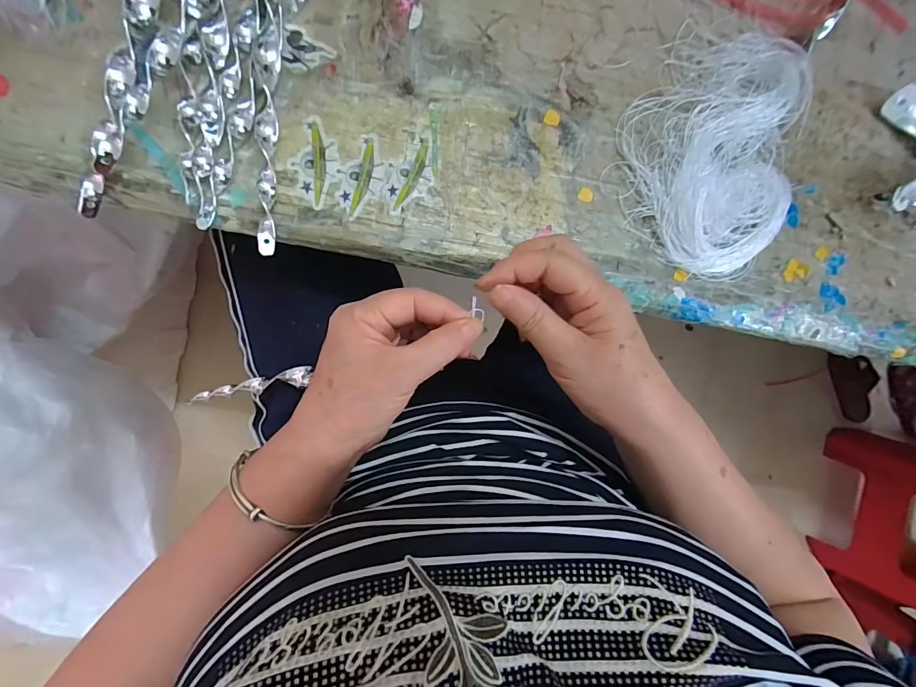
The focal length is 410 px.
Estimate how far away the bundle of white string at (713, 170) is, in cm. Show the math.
Opposite edges: (720, 40), (720, 279)
True size: about 18.4 cm
Size in pixels = 279 - 40 = 239 px
Distance from the camera = focal length * true size / size in pixels = 410 * 18.4 / 239 = 31.6 cm
